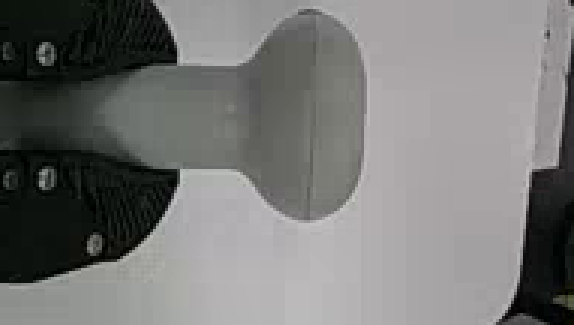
<question>Please identify which of the spot at (97, 118) and the spot at (398, 1) is nearest the camera.</question>
<answer>That would be the spot at (97, 118).</answer>
<question>Identify whichever of the spot at (229, 176) and the spot at (338, 233) lies farther from the camera.</question>
<answer>The spot at (338, 233) is more distant.</answer>
<question>If I'm looking through this camera, how far away is the spot at (178, 197)?</question>
<answer>It's 31.2 cm away.</answer>
<question>I'm checking: the spot at (205, 248) further than 20 cm from the camera? (Y/N)</question>
<answer>Y.</answer>
<question>Depth to the spot at (329, 242), please.</question>
<answer>37.5 cm.</answer>
